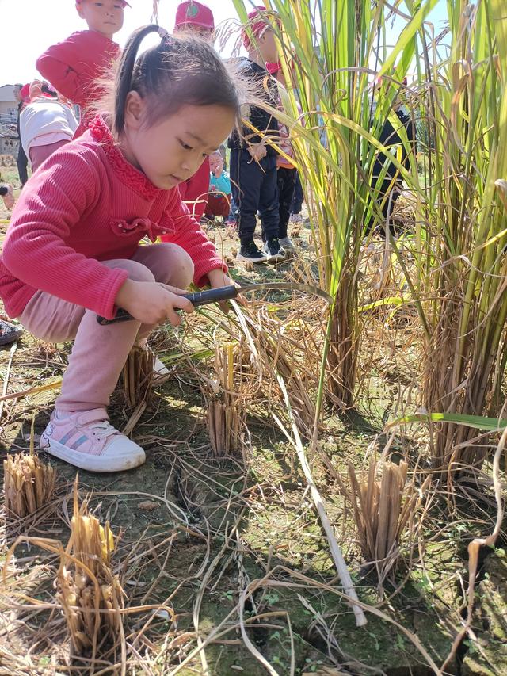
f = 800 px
> Could you estimate how far the black knife handle @ column 190, row 296 is from the camera? In centimetres, please. Spell it out.
One hundred thirty centimetres
> Depth of the white sneaker @ column 90, row 442 from the viewer? In centimetres, please. Spell it out.
One hundred thirty-three centimetres
> Quick one: is the black knife handle @ column 190, row 296 under 4.6 centimetres wide? Write 1 for yes and 0 for no.
1
> Work out how long the black knife handle @ column 190, row 296 is. In centimetres, please. Spell it out.
Twenty-four centimetres
